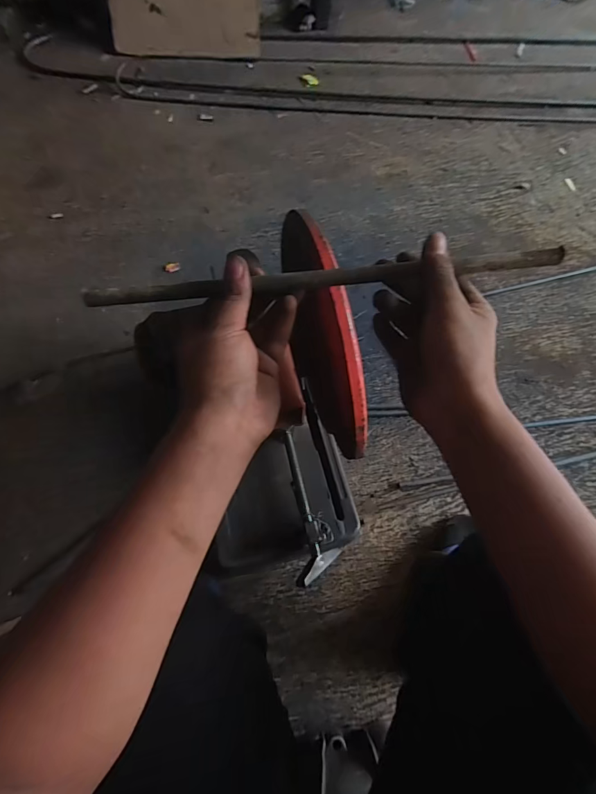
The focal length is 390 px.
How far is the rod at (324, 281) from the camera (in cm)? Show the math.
Endpoints: (84, 302), (564, 256)
Actual size: about 34.7 cm
Size in the image = sqrt((564 - 84)^2 + (302 - 256)^2) = 482 px
Depth = focal length * actual size / size in the image = 390 * 34.7 / 482 = 28.1 cm
